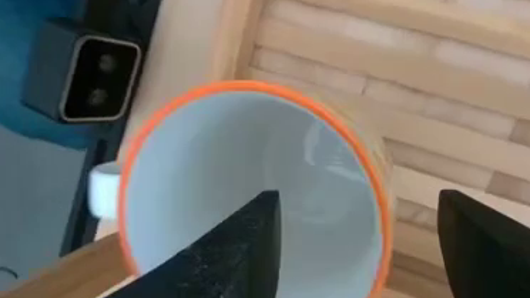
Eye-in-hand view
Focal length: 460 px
left/right distance from the fingertips to the orange-rimmed white mug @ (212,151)
A rough figure will do. Say it as you would aloud. Left two inches.
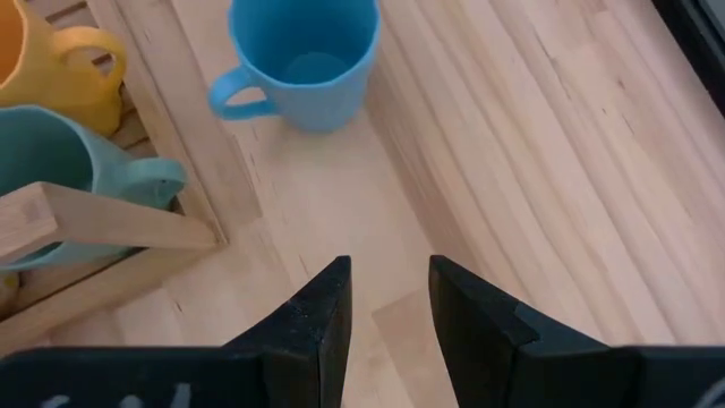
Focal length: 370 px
left/right distance from the fingertips to the green mug
A rough figure will do. Say it as you would aloud. Left eight inches.
